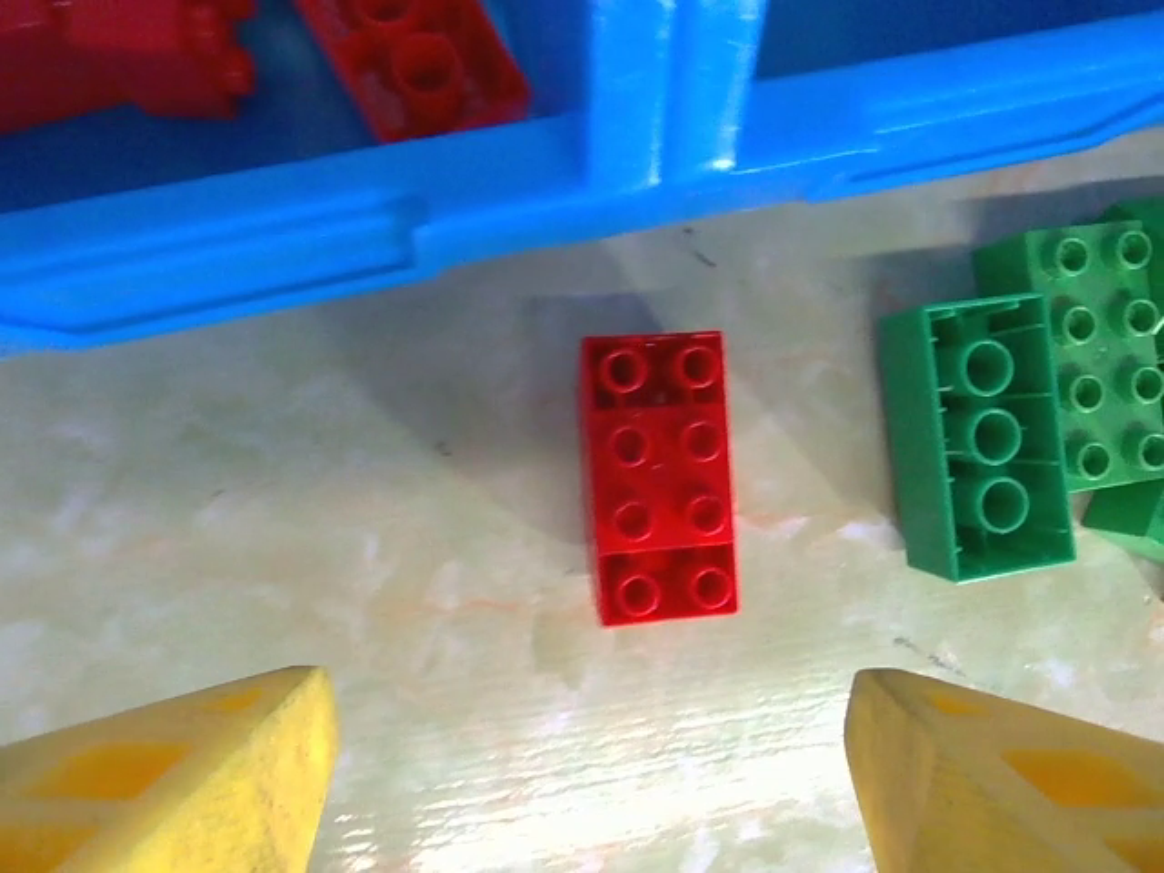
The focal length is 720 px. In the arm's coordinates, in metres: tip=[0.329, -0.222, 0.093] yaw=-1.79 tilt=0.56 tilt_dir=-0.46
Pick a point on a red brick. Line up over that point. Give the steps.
Red brick: at (659, 477)
Going straight down, the gripper lands at: (543, 568)
Gap right in the image ~ 0.023 m
Gap up in the image ~ 0.024 m
Image right, in the arm's axes = (cos(yaw), sin(yaw)) = (cos(-1.79), sin(-1.79)) = (-0.217, -0.976)
Image up, in the arm's axes = (-sin(yaw), cos(yaw)) = (0.976, -0.217)
Move = gap right * image right + gap up * image up = 0.023 * (-0.217, -0.976) + 0.024 * (0.976, -0.217) = (0.018, -0.028) m
Goal = tip + move = (0.329, -0.222) + (0.018, -0.028) = (0.347, -0.250) m
Distance to move = sqrt(0.018**2 + (-0.028)**2) = 0.033 m
Lined up to begin with (within 0.02 m)? 0.033 >= 0.02, so no
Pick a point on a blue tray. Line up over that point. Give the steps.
Blue tray: at (366, 219)
Going straight down, the gripper lands at: (543, 568)
Gap right in the image ~ -0.034 m
Gap up in the image ~ 0.065 m
Image right, in the arm's axes = (cos(yaw), sin(yaw)) = (cos(-1.79), sin(-1.79)) = (-0.217, -0.976)
Image up, in the arm's axes = (-sin(yaw), cos(yaw)) = (0.976, -0.217)
Move = gap right * image right + gap up * image up = -0.034 * (-0.217, -0.976) + 0.065 * (0.976, -0.217) = (0.071, 0.019) m
Goal = tip + move = (0.329, -0.222) + (0.071, 0.019) = (0.400, -0.203) m
Distance to move = sqrt(0.071**2 + 0.019**2) = 0.073 m
Lined up to begin with (within 0.02 m)? 0.073 >= 0.02, so no
